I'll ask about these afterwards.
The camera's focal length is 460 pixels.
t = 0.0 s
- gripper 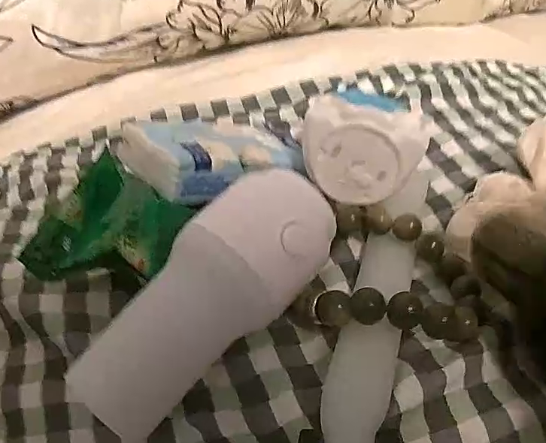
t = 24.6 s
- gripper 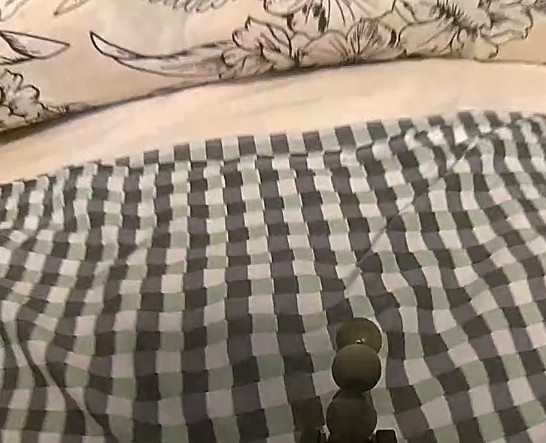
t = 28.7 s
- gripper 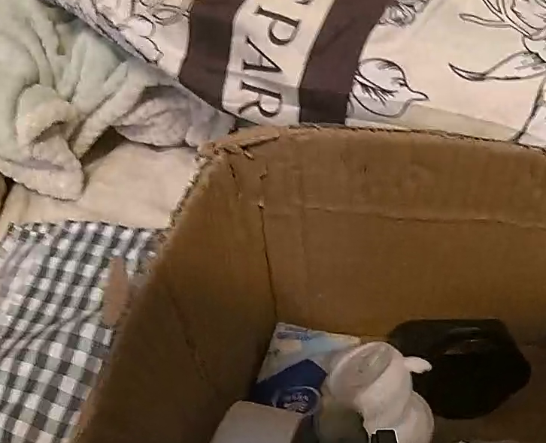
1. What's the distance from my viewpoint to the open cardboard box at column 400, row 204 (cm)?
21.3 centimetres
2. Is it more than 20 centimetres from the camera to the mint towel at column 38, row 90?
yes
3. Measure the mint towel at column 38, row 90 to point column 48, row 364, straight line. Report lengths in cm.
27.1 centimetres
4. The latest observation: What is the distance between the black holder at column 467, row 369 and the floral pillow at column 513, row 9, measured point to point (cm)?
26.8 centimetres
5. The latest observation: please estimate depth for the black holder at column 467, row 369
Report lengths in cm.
23.0 centimetres
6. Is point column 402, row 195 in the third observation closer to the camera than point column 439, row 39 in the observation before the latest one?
yes
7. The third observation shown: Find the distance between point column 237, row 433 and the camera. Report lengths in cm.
16.8 centimetres
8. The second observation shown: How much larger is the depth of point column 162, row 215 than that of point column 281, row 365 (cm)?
6.6 centimetres
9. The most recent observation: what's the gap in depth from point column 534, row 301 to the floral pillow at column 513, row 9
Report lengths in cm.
5.8 centimetres
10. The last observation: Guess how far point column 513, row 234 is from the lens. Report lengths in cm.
20.8 centimetres
